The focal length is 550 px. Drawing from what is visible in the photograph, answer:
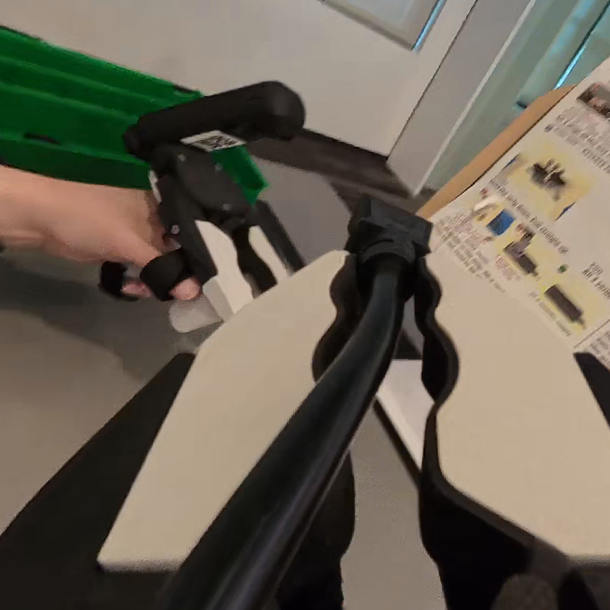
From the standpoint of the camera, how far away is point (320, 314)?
0.106m

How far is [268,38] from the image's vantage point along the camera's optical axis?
2.994 m

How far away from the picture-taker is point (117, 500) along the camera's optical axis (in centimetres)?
7.6

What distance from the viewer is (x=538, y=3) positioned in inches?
123.14

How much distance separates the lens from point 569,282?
0.409 meters

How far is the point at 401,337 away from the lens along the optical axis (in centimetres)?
65.7

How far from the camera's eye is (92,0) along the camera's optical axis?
263.2cm

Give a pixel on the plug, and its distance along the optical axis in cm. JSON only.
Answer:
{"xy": [388, 232], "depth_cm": 13.9}

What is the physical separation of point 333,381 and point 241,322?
1.00 inches

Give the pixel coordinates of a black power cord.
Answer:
(305, 436)

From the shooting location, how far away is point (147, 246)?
0.387m

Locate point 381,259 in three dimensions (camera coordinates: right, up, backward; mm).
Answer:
(20, 12, -131)

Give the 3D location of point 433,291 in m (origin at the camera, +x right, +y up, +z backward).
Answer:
(0.027, 0.003, -0.111)
